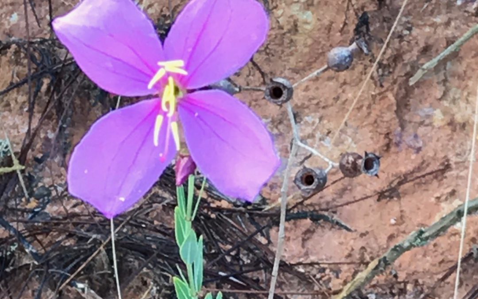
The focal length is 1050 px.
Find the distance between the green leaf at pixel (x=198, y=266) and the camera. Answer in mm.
about 204 mm
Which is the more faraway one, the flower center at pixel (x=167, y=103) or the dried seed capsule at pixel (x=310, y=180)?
the dried seed capsule
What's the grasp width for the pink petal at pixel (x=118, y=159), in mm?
about 15 mm
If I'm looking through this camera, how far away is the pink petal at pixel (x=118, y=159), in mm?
about 190 mm
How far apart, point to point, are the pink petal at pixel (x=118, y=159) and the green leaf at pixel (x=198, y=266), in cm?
about 2.9 cm
